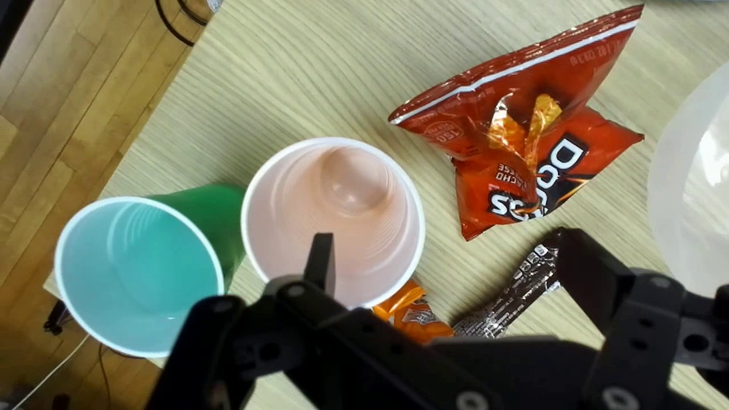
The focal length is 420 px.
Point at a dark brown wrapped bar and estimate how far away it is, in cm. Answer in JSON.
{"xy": [515, 294], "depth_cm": 32.6}
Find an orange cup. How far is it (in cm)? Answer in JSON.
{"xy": [343, 222], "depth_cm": 32.7}
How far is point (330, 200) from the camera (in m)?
0.33
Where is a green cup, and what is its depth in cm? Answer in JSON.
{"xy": [143, 274], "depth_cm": 25.9}
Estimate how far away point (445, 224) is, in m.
0.33
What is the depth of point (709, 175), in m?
0.30
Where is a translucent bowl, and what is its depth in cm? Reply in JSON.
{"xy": [666, 188], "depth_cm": 30.8}
